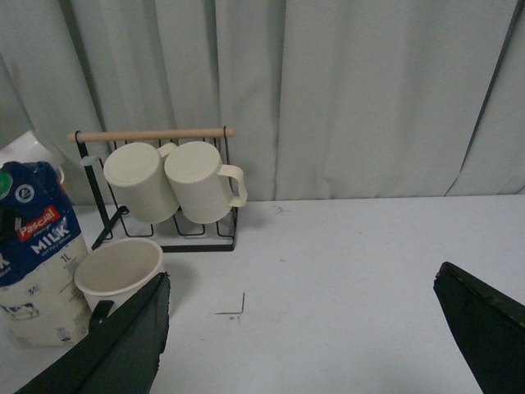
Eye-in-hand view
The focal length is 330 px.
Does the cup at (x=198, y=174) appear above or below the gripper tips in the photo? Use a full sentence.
The cup at (x=198, y=174) appears above the gripper tips in the photo.

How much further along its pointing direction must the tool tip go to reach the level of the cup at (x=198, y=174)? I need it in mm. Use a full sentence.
For the fingertips to be even with the cup at (x=198, y=174), the arm must advance 302 mm.

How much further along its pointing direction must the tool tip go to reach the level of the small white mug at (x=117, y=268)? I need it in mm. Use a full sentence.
For the fingertips to be even with the small white mug at (x=117, y=268), the arm must advance 238 mm.

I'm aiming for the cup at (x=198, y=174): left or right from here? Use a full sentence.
Relative to my fingers, the cup at (x=198, y=174) is on my left.

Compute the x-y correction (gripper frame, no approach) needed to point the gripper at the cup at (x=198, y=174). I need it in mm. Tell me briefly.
Shift 92 mm left and 110 mm down.

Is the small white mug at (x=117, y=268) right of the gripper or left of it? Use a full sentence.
Compared with the jaws, the small white mug at (x=117, y=268) is off to the left.

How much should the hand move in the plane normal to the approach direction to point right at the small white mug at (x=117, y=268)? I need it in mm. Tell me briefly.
Move the gripper 193 mm left and 212 mm down.

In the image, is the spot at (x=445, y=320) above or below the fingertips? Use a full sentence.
The spot at (x=445, y=320) appears below the fingertips in the image.

